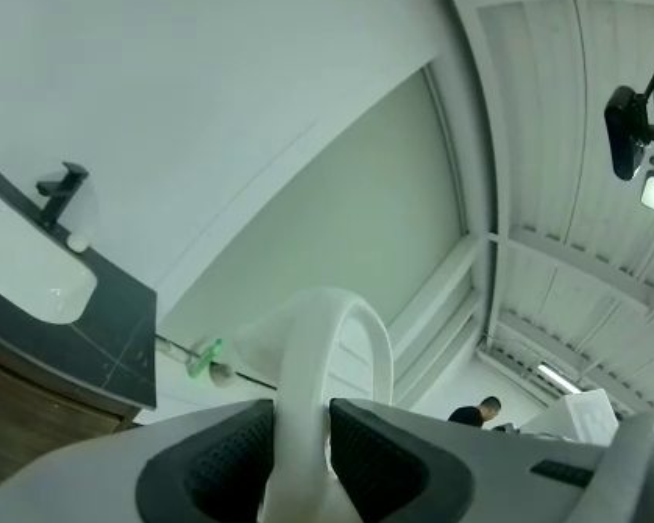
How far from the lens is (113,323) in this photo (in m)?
0.374

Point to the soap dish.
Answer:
(319, 405)

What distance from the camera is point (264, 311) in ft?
3.752

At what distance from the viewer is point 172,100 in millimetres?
513

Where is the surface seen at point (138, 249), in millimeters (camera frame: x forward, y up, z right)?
(579, 50, -562)

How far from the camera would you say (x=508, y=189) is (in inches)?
63.00

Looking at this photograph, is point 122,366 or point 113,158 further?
point 113,158

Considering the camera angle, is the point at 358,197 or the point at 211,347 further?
the point at 358,197

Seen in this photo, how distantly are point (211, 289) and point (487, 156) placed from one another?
206.8cm

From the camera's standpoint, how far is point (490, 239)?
2.145m

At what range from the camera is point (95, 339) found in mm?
302

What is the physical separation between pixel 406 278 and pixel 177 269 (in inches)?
63.39

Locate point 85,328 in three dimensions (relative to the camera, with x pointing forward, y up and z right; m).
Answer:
(0.295, -0.116, -0.449)

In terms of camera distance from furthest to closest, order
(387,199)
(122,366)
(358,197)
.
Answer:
1. (387,199)
2. (358,197)
3. (122,366)

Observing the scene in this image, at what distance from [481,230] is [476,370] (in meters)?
3.398

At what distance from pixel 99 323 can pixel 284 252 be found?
81.3 cm

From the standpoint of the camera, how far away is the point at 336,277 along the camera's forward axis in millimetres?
1356

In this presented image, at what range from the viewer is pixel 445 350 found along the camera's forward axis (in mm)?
3182
